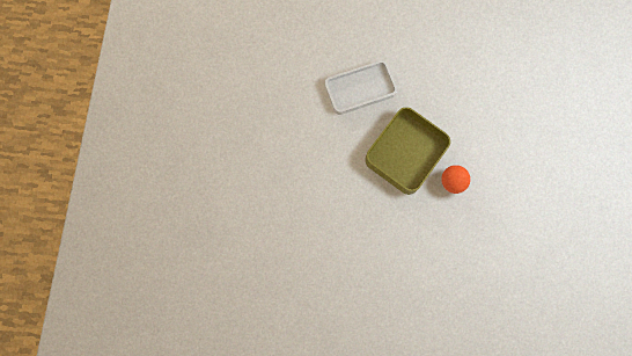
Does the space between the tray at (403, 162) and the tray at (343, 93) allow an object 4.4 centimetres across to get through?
no

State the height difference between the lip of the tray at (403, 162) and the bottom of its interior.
approx. 2.3 centimetres

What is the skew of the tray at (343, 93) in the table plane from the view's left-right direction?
approx. 20°

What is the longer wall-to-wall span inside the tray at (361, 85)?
approx. 9.1 centimetres

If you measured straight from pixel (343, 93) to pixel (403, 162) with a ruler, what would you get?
approx. 13.4 centimetres

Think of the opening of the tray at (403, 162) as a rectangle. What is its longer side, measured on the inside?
approx. 9.7 centimetres

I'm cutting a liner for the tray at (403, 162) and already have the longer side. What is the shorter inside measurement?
approx. 8.3 centimetres

